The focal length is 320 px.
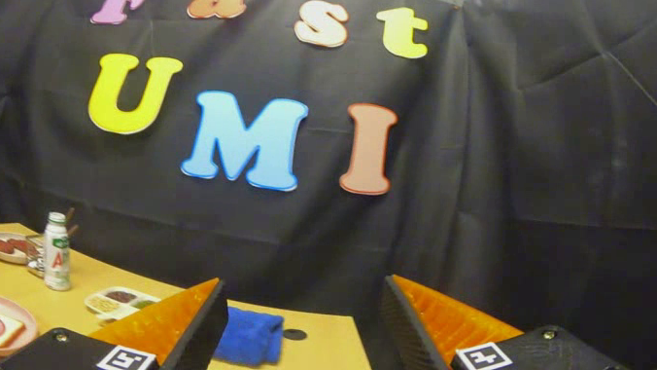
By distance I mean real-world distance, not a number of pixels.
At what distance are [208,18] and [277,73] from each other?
0.24 meters

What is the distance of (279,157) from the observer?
2.098 ft

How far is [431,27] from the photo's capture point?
0.68 m

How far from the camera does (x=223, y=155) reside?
62.4cm

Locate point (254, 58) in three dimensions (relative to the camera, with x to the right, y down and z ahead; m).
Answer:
(-0.160, -0.312, 0.627)

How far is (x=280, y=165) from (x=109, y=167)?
39.5 centimetres

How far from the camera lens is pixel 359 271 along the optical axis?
675 millimetres

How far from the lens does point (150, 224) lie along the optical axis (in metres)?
0.61

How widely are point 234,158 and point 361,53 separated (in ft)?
1.27

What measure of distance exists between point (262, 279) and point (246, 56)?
557mm

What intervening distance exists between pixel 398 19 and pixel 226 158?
55.6 centimetres

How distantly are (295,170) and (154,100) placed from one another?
36.5 cm

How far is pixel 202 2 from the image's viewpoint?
1.990 ft

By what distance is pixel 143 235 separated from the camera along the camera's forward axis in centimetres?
60.7

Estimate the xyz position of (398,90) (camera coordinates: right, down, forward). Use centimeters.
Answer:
(16.0, -24.0, 67.1)

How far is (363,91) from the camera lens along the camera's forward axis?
662mm

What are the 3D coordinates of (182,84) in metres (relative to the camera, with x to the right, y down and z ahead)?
(-0.319, -0.248, 0.610)

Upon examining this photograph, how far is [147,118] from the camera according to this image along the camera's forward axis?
0.60 metres
